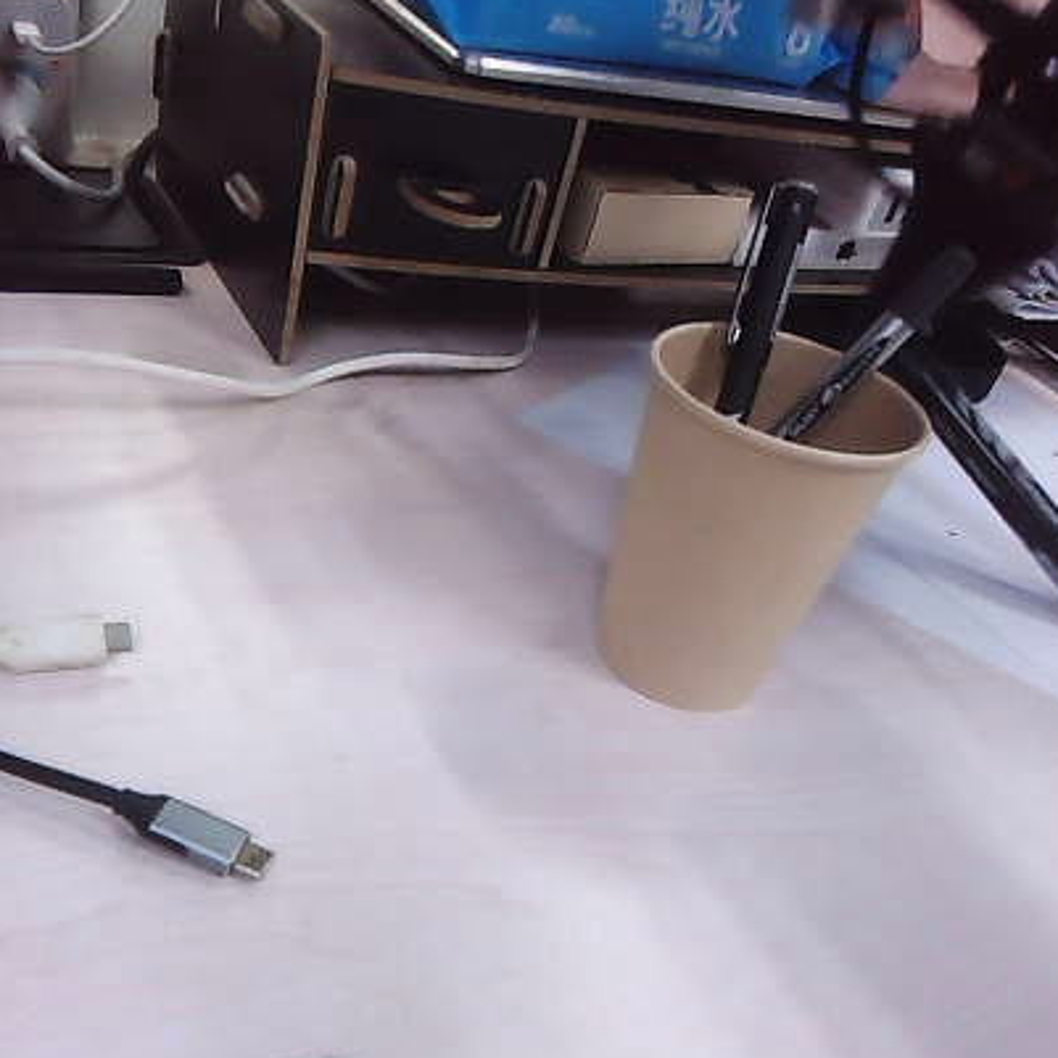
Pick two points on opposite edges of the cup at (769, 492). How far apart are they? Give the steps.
Physical size ≈ 10.8 cm
Opposite edges: (726, 708), (801, 339)
Apparent size = √((801 - 726)² + (708 - 339)²) = 377 px
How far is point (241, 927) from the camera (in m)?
0.26
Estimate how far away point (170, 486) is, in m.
0.39
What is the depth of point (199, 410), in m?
0.43
